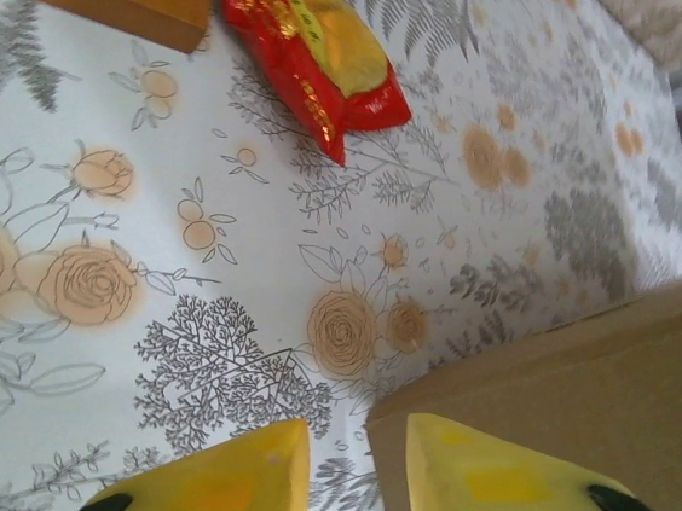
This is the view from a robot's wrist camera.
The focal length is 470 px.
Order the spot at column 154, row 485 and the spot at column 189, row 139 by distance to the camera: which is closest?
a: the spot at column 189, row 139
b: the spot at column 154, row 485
b
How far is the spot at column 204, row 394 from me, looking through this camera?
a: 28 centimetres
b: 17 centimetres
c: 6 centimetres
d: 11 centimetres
b
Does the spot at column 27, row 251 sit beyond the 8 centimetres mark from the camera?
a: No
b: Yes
b
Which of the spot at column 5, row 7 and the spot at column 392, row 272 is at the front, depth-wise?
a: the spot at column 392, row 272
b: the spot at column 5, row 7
b
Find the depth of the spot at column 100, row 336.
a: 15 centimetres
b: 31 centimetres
a
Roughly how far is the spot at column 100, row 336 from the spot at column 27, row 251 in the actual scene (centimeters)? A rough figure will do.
3 centimetres
